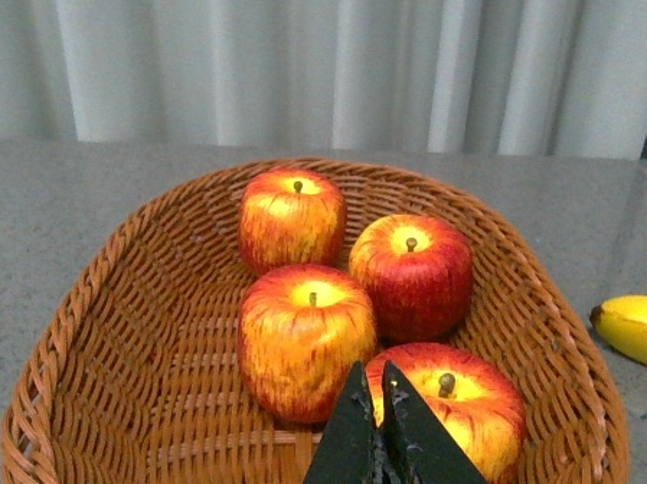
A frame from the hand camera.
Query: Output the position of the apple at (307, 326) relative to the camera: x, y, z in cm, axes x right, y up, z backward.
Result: (-0.1, -3.3, -25.0)
